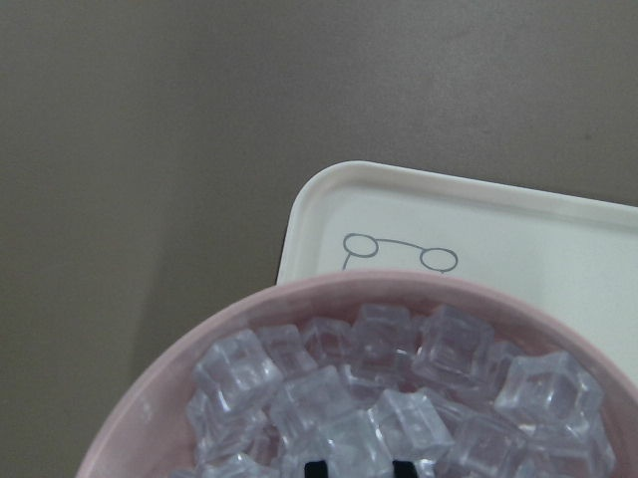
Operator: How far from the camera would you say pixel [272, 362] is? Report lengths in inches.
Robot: 6.6 inches.
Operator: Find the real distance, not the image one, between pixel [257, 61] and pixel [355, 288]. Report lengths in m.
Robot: It's about 0.161 metres.
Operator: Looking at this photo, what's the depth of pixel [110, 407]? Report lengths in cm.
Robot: Its depth is about 24.1 centimetres.
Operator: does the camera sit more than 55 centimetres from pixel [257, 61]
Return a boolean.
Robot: false
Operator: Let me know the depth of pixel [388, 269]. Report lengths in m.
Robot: About 0.242 metres from the camera.
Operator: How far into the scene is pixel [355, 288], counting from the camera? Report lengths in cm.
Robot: Pixel [355, 288] sits about 16.5 centimetres away.
